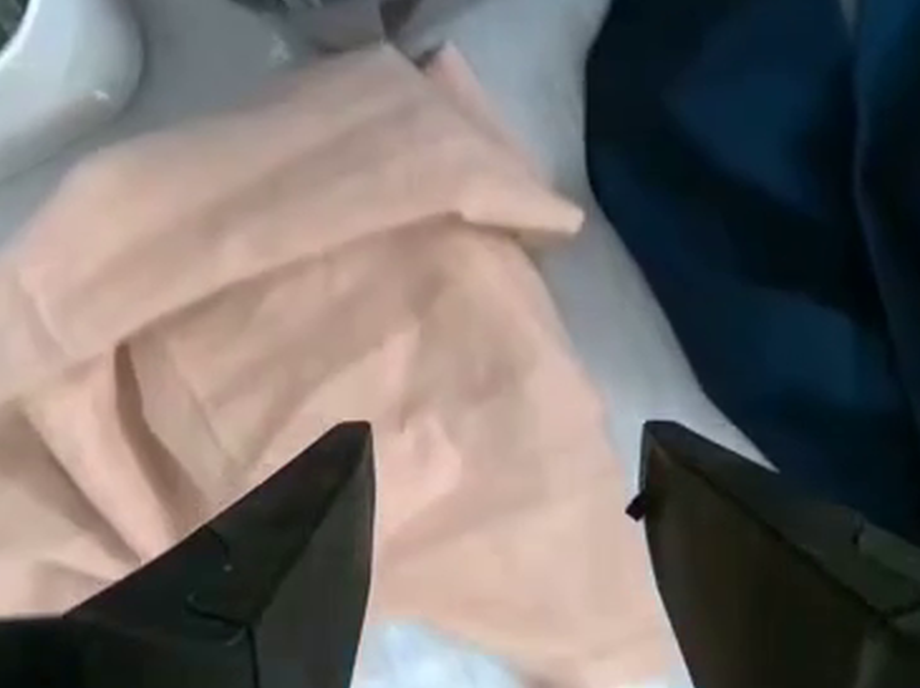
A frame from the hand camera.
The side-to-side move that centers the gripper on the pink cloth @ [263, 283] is 0.056m to the left.
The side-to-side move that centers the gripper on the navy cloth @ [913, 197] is 0.120m to the right.
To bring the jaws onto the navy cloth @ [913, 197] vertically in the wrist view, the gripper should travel 0.008m up.
